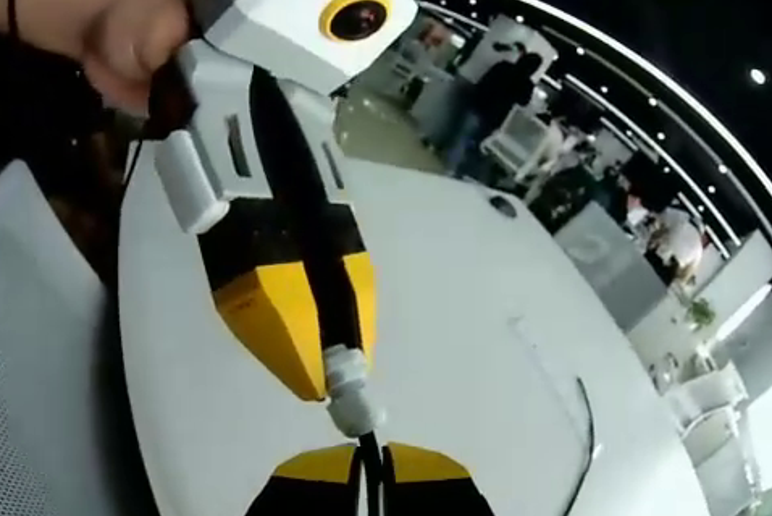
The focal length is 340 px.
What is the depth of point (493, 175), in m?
2.809
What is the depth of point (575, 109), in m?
2.669
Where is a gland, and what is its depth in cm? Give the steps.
Position in the image: (352, 385)
Opposite edges: (327, 397), (369, 384)
Size in pixels = √((369 − 327)² + (397 − 384)²) = 44 px
True size ≈ 1.5 cm
Distance = focal length × true size / size in pixels = 340 × 1.5 / 44 = 11.6 cm
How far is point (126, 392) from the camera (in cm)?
24.1
